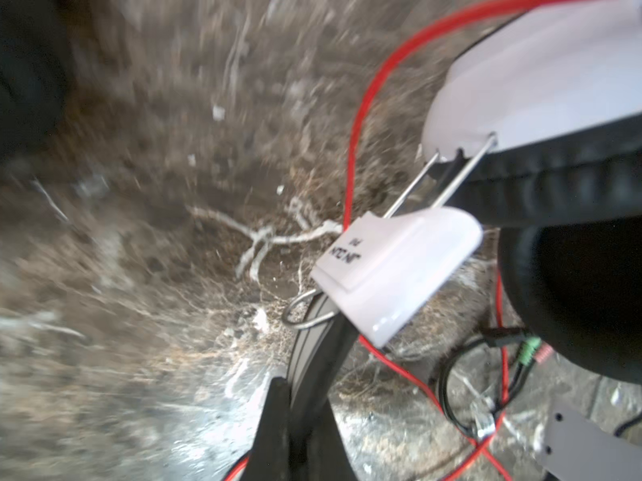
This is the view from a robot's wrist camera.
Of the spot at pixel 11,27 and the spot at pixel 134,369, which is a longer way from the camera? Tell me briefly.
The spot at pixel 134,369 is the farther one.
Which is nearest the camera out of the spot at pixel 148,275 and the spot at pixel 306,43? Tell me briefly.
The spot at pixel 148,275.
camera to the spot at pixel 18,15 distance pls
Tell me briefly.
8.5 cm, roughly.
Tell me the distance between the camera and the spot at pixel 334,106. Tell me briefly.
I'd estimate 17.7 cm.
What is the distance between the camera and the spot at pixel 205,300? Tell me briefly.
The camera is 15.5 cm from the spot at pixel 205,300.
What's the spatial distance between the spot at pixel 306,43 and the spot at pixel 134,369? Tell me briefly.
About 21.4 cm, straight-line.
